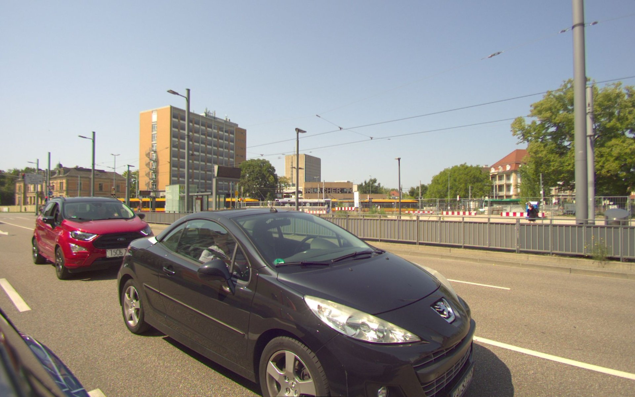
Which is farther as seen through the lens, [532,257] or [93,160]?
[93,160]

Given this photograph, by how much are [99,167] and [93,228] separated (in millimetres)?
34316

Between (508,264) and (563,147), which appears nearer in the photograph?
(508,264)

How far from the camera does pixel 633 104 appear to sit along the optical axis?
49.3 m

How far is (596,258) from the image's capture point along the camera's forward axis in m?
7.98

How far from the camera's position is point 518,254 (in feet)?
29.0

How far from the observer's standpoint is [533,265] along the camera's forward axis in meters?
8.18

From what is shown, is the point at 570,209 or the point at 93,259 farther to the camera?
the point at 570,209

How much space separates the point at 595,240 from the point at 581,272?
3.14 feet

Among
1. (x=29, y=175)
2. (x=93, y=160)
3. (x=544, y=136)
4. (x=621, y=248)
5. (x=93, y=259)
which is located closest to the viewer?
(x=93, y=259)

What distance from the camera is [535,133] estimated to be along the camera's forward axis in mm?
52688

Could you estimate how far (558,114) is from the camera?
4859 centimetres

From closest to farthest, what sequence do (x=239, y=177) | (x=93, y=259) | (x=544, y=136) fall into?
(x=93, y=259)
(x=239, y=177)
(x=544, y=136)

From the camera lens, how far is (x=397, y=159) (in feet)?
74.4

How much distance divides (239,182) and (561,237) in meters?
16.2

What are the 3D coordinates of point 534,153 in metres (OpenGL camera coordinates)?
(34.19, 6.57, -50.73)

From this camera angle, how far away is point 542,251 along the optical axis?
860cm

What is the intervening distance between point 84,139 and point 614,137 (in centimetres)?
6856

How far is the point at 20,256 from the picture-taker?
30.8ft

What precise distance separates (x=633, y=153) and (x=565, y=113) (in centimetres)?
952

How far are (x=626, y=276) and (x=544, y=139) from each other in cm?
5665

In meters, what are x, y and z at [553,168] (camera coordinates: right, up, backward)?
(35.39, 4.09, -48.49)

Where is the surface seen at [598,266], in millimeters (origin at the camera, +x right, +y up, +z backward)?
(6693, -1572, -7738)
